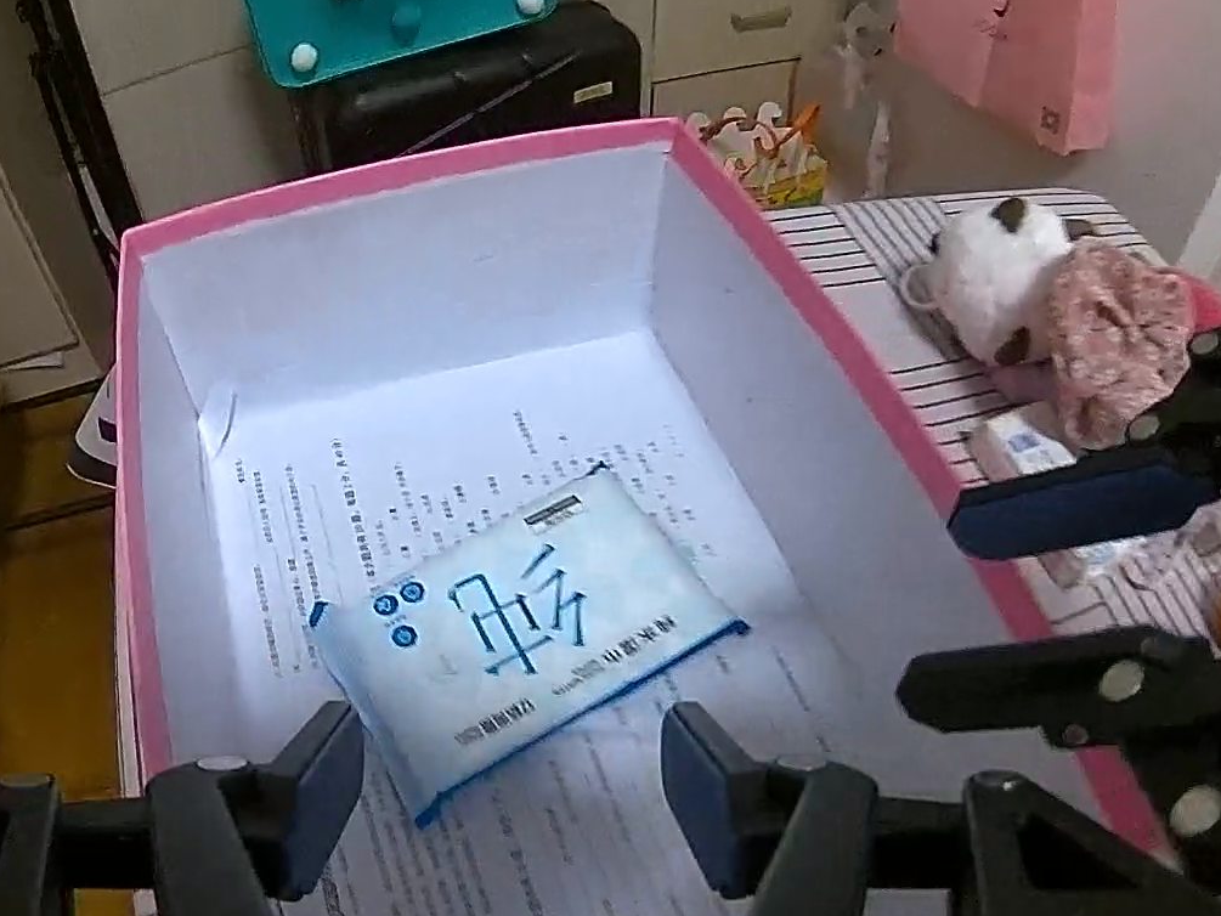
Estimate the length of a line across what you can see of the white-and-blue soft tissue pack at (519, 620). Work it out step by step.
Actual span ≈ 7.0 cm
Edge pixels: (470, 537), (579, 719)
Apparent span = √((579 − 470)² + (719 − 537)²) = 212 px
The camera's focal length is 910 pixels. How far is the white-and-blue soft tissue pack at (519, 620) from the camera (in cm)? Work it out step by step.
Depth = focal length × actual span / apparent span = 910 × 7.0 / 212 = 30.0 cm
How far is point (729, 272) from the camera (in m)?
0.292
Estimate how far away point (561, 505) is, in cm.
31.0
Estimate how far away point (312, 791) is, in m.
0.113
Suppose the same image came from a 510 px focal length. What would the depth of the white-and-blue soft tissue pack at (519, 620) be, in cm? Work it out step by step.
Depth = focal length × actual span / apparent span = 510 × 7.0 / 212 = 16.8 cm
